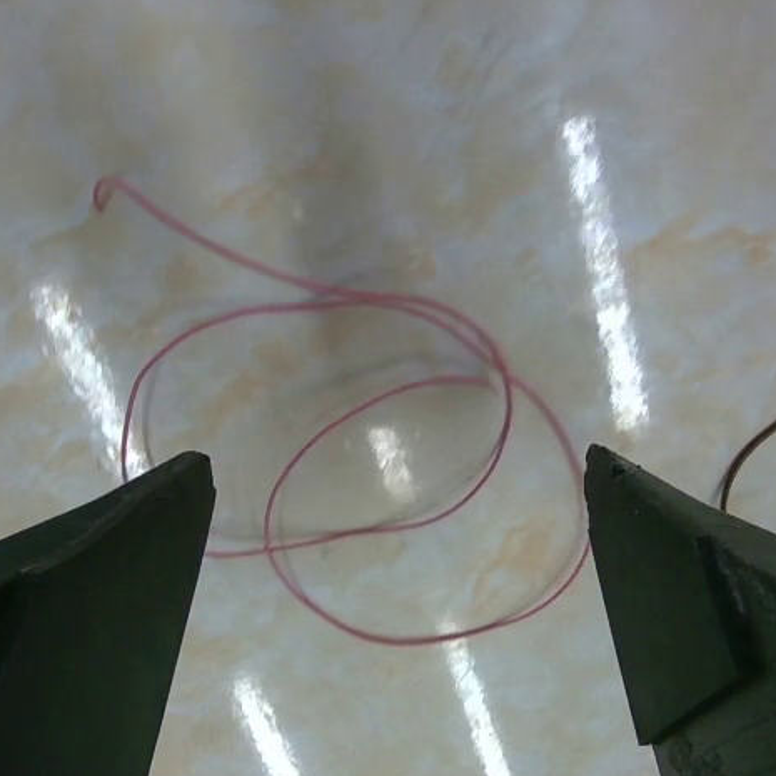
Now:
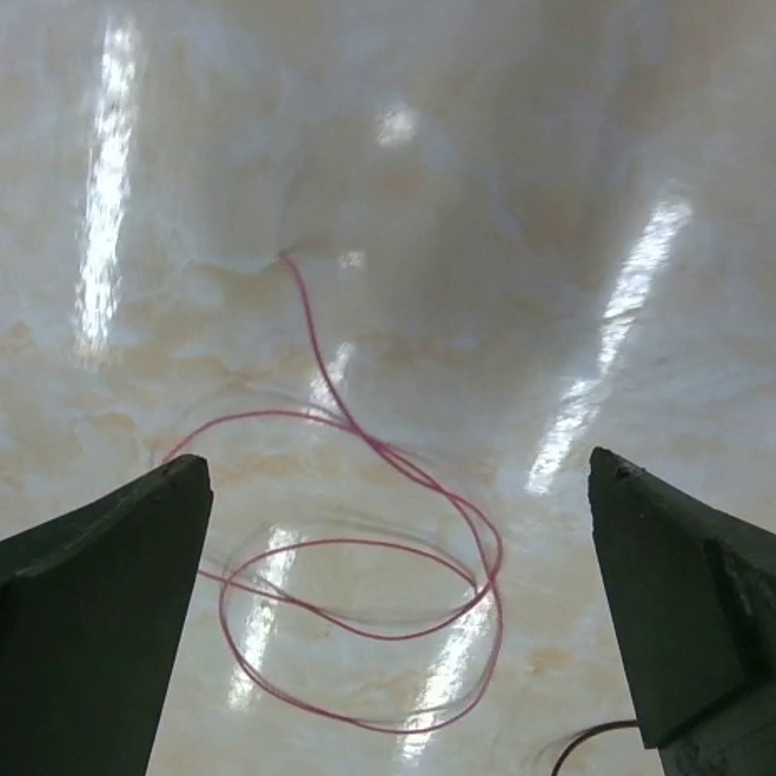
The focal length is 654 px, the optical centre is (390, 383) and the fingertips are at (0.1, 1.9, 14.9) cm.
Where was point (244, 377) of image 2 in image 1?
[147, 326]
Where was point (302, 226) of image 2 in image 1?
[97, 143]
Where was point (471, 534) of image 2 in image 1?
[452, 336]
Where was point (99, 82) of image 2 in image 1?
out of view
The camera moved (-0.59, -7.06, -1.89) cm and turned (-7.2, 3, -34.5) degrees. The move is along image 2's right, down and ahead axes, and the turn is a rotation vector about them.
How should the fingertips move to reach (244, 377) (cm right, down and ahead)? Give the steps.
Match in image 1: (147, 326)
Lens distortion: small
With the camera's turn undone = (147, 326) rotated by (7.2, -3, 34.5) degrees = (205, 99)
Parallax in y = 99 − 377 = -278 px
Pixels from centre = 99 − 383 = -284 px
Depth = (focal length × move down − pixels from centre × move ahead) / parallax = (654 × (-7.06) − (-284) × (-1.89)) / (-278) = (-4617.24 − 536.76) / (-278) = -5154 / (-278) = 18.5 cm
Right of the camera = (x − centre x) × depth / focal length = (244 − 390) × 18.5 / 654 = -4.1 cm
Down from the camera = (y − centre y) × depth / focal length = (377 − 383) × 18.5 / 654 = -0.2 cm
Offset = (right, down, depth) − fingertips = (-4.1, -0.2, 18.5) − (0.1, 1.9, 14.9) = (-4.2, -2.1, 3.6) cm
If I closed now, would that point be between the fingertips? no
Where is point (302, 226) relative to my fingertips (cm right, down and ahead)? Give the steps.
Match in image 1: (97, 143)
Lens distortion: small
With the camera's turn undone = (97, 143) rotated by (7.2, -3, 34.5) degrees = (266, -106)
Parallax in y = -106 − 226 = -332 px
Pixels from centre = -106 − 383 = -489 px
Depth = (focal length × move down − pixels from centre × move ahead) / parallax = (654 × (-7.06) − (-489) × (-1.89)) / (-332) = (-4617.24 − 924.21) / (-332) = -5541.45 / (-332) = 16.7 cm
Right of the camera = (x − centre x) × depth / focal length = (302 − 390) × 16.7 / 654 = -2.2 cm
Down from the camera = (y − centre y) × depth / focal length = (226 − 383) × 16.7 / 654 = -4.0 cm
Offset = (right, down, depth) − fingertips = (-2.2, -4.0, 16.7) − (0.1, 1.9, 14.9) = (-2.3, -5.9, 1.8) cm
If I closed now, would that point be between the fingertips? no
